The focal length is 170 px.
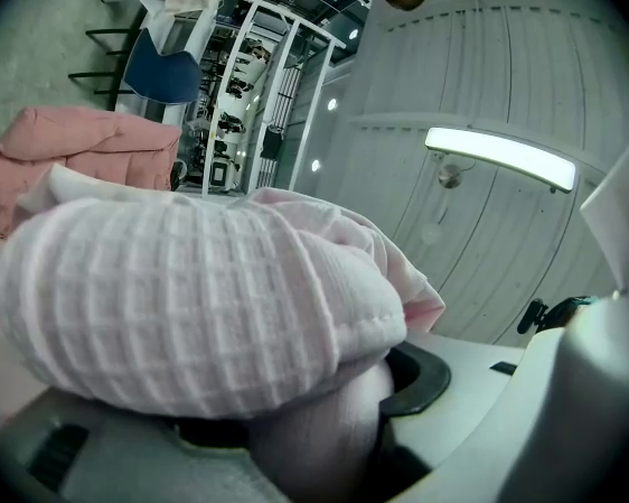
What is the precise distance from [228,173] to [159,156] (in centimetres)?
97.0

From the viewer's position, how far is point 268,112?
117.3 cm

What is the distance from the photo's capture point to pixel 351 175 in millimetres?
2342

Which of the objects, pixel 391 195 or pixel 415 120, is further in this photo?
pixel 391 195

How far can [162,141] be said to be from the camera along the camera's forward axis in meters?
0.497

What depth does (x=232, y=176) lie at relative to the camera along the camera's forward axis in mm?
1469

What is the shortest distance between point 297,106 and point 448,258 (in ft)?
7.492

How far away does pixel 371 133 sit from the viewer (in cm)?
199.8

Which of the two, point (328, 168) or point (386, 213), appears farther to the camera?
point (328, 168)

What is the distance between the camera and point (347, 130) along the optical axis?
218.7 cm

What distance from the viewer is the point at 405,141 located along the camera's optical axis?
1.619 m

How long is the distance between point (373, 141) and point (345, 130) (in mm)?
506

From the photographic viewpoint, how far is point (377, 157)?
1963mm

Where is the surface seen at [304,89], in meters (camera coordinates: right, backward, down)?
(-0.079, -1.435, -1.834)

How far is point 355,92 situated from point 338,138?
79.4 centimetres

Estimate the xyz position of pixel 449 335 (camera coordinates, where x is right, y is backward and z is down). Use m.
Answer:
(1.304, -1.320, 0.820)

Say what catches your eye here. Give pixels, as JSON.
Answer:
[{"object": "armchair", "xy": [67, 158]}, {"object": "cloth", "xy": [191, 304]}]
